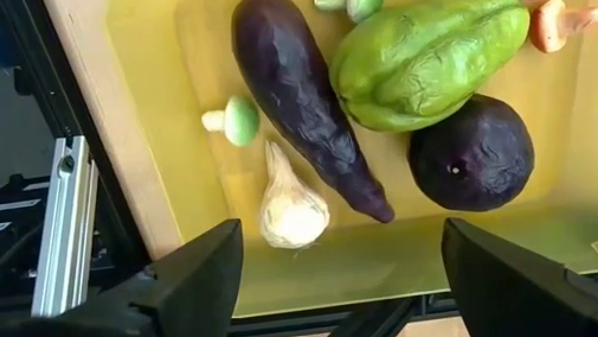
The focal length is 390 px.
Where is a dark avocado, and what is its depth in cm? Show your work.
Pixel: (475, 152)
Endpoints: (421, 192), (525, 127)
Size in pixels = sqrt((525 - 421)**2 + (192 - 127)**2) = 123 px
Physical size ~ 7.1 cm
Distance = focal length * physical size / size in pixels = 390 * 7.1 / 123 = 22.5 cm
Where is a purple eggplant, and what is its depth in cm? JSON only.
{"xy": [304, 99], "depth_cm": 21.2}
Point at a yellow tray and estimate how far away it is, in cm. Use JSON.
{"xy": [149, 135], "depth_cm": 22.9}
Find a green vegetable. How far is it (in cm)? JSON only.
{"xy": [428, 53], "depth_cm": 18.7}
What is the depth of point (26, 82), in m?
0.240
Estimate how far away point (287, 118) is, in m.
0.219
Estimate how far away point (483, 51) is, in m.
0.191
